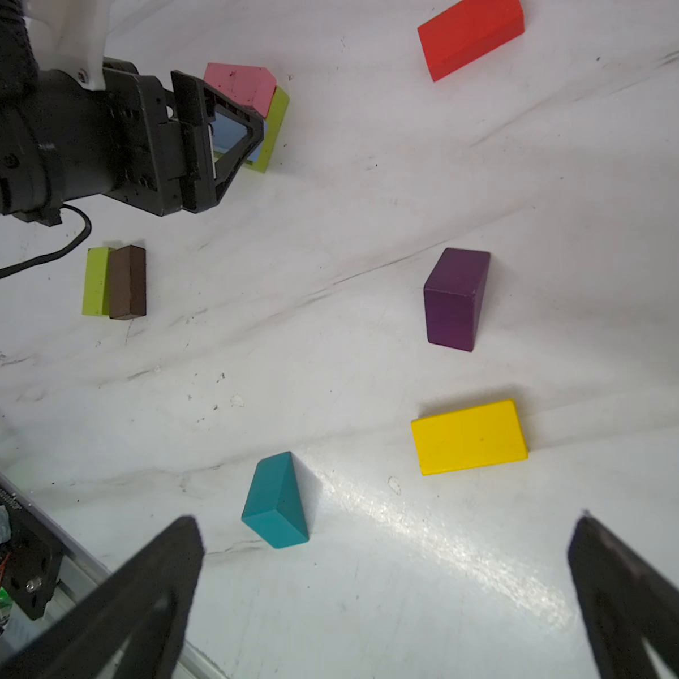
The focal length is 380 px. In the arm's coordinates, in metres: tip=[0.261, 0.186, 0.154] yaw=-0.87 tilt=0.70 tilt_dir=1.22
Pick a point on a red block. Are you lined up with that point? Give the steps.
Red block: at (473, 26)
Where the gripper would land if it went straight down: (469, 446)
Gap right in the image: about 0.012 m
Gap up in the image: about 0.234 m
Image right, in the arm's axes = (cos(yaw), sin(yaw)) = (cos(-0.87), sin(-0.87)) = (0.645, -0.764)
Image up, in the arm's axes = (-sin(yaw), cos(yaw)) = (0.764, 0.645)
Move = gap right * image right + gap up * image up = 0.012 * (0.645, -0.764) + 0.234 * (0.764, 0.645) = (0.187, 0.142) m
Goal = tip + move = (0.261, 0.186) + (0.187, 0.142) = (0.448, 0.328) m
Distance to move = sqrt(0.187^2 + 0.142^2) = 0.235 m
Lined up (within 0.02 m)? 0.235 >= 0.02, so no
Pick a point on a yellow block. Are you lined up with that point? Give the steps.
Yellow block: at (473, 437)
Where the gripper would land if it went straight down: (469, 446)
Gap right in the image: about 0.002 m
Gap up in the image: about 0.004 m
Image right, in the arm's axes = (cos(yaw), sin(yaw)) = (cos(-0.87), sin(-0.87)) = (0.645, -0.764)
Image up, in the arm's axes = (-sin(yaw), cos(yaw)) = (0.764, 0.645)
Move = gap right * image right + gap up * image up = 0.002 * (0.645, -0.764) + 0.004 * (0.764, 0.645) = (0.004, 0.001) m
Goal = tip + move = (0.261, 0.186) + (0.004, 0.001) = (0.265, 0.187) m
Distance to move = sqrt(0.004^2 + 0.001^2) = 0.004 m
Lined up (within 0.02 m)? 0.004 < 0.02, so yes
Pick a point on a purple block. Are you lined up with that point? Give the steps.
Purple block: at (454, 286)
Where the gripper would land if it went straight down: (469, 446)
Gap right in the image: about -0.003 m
Gap up in the image: about 0.082 m
Image right, in the arm's axes = (cos(yaw), sin(yaw)) = (cos(-0.87), sin(-0.87)) = (0.645, -0.764)
Image up, in the arm's axes = (-sin(yaw), cos(yaw)) = (0.764, 0.645)
Move = gap right * image right + gap up * image up = -0.003 * (0.645, -0.764) + 0.082 * (0.764, 0.645) = (0.061, 0.055) m
Goal = tip + move = (0.261, 0.186) + (0.061, 0.055) = (0.322, 0.241) m
Distance to move = sqrt(0.061^2 + 0.055^2) = 0.082 m
Lined up (within 0.02 m)? 0.082 >= 0.02, so no
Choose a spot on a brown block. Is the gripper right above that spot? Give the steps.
Brown block: at (126, 276)
Where the gripper would land if it went straight down: (469, 446)
Gap right in the image: about -0.299 m
Gap up in the image: about 0.119 m
Image right, in the arm's axes = (cos(yaw), sin(yaw)) = (cos(-0.87), sin(-0.87)) = (0.645, -0.764)
Image up, in the arm's axes = (-sin(yaw), cos(yaw)) = (0.764, 0.645)
Move = gap right * image right + gap up * image up = -0.299 * (0.645, -0.764) + 0.119 * (0.764, 0.645) = (-0.102, 0.305) m
Goal = tip + move = (0.261, 0.186) + (-0.102, 0.305) = (0.159, 0.491) m
Distance to move = sqrt((-0.102)^2 + 0.305^2) = 0.322 m
Lined up (within 0.02 m)? 0.322 >= 0.02, so no
